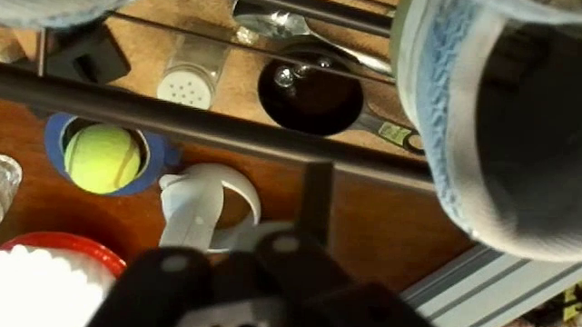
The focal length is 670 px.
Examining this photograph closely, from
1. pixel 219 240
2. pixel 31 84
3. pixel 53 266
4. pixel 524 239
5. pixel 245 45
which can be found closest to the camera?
pixel 524 239

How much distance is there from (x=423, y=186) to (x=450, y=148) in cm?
11.5

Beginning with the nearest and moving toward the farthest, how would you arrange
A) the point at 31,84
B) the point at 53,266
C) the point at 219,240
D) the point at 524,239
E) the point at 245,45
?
the point at 524,239 < the point at 31,84 < the point at 245,45 < the point at 53,266 < the point at 219,240

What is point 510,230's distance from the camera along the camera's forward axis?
172 mm

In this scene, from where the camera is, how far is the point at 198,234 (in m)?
0.595

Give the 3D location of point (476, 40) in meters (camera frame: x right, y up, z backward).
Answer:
(0.043, 0.028, -0.149)

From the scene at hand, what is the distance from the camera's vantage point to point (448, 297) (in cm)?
68.5

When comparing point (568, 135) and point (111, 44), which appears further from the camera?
point (111, 44)

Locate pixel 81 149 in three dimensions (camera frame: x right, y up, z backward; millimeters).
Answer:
(-182, 13, -602)

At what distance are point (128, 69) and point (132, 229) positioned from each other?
184 millimetres

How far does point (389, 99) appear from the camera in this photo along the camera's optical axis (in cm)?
59.2

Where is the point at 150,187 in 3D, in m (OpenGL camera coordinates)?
(-0.136, -0.023, -0.666)

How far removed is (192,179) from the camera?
633mm

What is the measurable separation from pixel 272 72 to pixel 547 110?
0.409m

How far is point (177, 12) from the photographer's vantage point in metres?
0.569

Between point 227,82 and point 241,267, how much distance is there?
19.22 inches

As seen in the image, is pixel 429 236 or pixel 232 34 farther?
pixel 429 236

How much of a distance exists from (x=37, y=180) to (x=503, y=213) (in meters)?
0.589

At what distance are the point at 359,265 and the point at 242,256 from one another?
0.611m

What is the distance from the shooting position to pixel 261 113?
617 millimetres

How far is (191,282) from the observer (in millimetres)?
110

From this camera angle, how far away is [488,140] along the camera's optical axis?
0.192 meters
